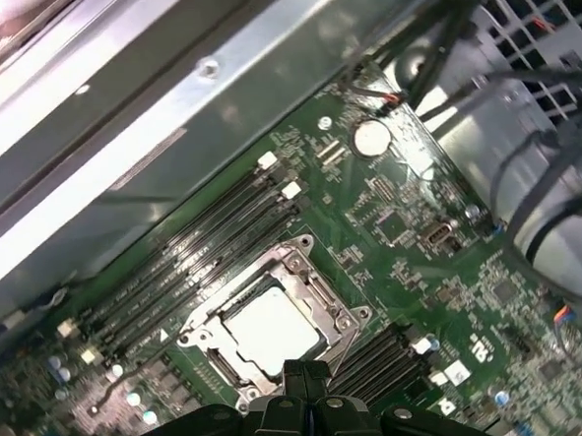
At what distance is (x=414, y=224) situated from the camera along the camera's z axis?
236 millimetres

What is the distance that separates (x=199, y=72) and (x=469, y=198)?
0.660 ft

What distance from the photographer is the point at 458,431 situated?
3.97 inches

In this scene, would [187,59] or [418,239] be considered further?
[418,239]

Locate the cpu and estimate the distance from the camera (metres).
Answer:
(270, 326), 0.229 metres

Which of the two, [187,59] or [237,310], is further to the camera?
[237,310]

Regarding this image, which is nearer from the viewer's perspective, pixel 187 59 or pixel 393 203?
pixel 187 59

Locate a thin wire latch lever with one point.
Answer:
[115, 381]

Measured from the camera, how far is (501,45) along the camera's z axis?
231 mm

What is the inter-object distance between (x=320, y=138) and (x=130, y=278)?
141 mm

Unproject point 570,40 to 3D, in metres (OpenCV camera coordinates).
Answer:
(0.135, -0.085, 0.192)

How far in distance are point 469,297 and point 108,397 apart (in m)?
0.232

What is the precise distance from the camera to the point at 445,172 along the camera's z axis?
234 mm

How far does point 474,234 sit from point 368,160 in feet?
0.257

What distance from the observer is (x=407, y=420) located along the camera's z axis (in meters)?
0.106

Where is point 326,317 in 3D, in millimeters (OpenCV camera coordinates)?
(21, 59, 230)

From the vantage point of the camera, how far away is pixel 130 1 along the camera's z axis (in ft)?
0.800

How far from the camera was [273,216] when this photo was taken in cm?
23.0

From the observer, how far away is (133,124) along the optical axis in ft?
0.261
